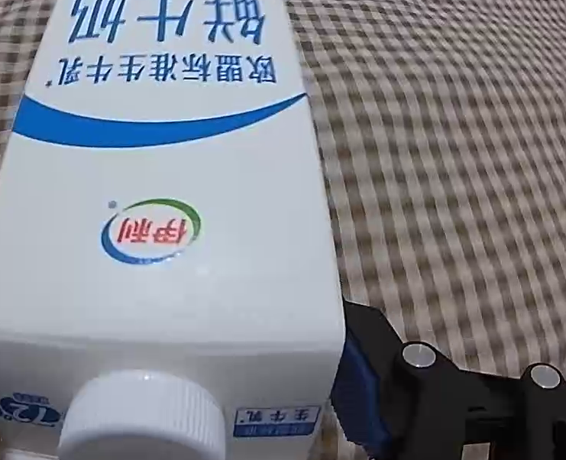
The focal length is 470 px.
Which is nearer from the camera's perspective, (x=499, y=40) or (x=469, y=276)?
(x=469, y=276)

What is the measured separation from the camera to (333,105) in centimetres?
23.2

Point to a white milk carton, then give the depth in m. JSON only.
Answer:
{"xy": [160, 123], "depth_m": 0.115}

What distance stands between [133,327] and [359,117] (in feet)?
0.58

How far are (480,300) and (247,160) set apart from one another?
13.8cm

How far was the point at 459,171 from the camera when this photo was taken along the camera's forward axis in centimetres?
22.7

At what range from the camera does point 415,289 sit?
0.19 metres

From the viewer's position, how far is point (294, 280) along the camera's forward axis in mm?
98

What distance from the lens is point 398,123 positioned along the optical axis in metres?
0.23

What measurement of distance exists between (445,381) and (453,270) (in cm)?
12.2

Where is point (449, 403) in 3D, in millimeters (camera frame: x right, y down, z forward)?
(33, 34, 82)

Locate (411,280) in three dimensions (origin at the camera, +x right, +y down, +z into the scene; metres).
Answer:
(0.055, 0.023, 0.194)

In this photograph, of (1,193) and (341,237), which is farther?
(341,237)

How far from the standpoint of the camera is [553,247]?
0.22 m

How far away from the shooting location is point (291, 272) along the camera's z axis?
0.10 meters

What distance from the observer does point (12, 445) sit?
9.3 centimetres

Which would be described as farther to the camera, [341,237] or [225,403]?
[341,237]

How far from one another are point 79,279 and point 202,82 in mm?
66
